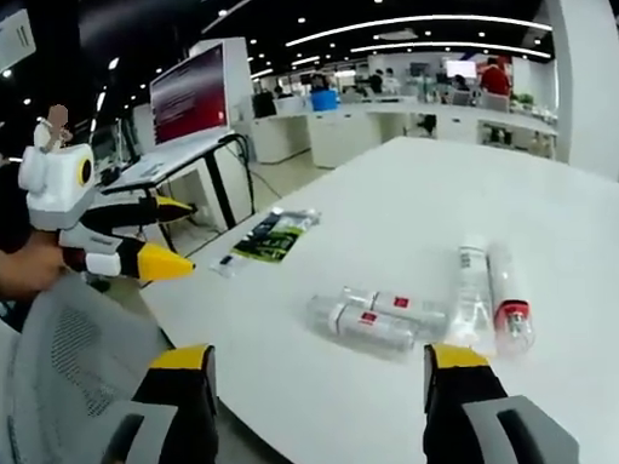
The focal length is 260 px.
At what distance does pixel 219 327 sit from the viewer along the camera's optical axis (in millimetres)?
297

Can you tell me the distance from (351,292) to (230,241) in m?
0.288

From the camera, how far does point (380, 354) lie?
23.1cm

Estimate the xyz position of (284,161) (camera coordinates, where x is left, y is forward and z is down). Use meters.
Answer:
(0.391, 3.798, -1.071)

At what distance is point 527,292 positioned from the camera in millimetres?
239

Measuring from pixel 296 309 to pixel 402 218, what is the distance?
0.267 meters

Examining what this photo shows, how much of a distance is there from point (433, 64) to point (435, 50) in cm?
55.0

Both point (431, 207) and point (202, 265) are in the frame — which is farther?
point (431, 207)

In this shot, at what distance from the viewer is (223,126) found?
1.777ft

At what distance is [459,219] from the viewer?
0.415 metres

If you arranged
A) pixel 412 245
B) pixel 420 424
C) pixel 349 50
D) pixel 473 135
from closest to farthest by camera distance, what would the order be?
pixel 420 424 → pixel 412 245 → pixel 473 135 → pixel 349 50

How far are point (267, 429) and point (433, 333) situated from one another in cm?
19.4

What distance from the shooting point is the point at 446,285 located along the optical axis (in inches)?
11.49

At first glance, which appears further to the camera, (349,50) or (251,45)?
(349,50)

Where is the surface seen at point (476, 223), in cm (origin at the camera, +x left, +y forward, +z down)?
(-30.4, 39.6, -1.7)

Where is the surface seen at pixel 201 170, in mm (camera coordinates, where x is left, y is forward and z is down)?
(819, 1788, -470)

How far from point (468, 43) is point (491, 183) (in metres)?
6.121

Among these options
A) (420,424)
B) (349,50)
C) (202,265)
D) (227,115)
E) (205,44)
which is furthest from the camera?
(349,50)

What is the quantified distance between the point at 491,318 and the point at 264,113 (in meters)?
3.785

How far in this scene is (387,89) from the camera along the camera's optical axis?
4783 mm

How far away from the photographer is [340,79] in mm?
4972

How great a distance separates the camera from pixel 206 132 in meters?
0.568

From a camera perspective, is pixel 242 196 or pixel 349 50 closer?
pixel 242 196
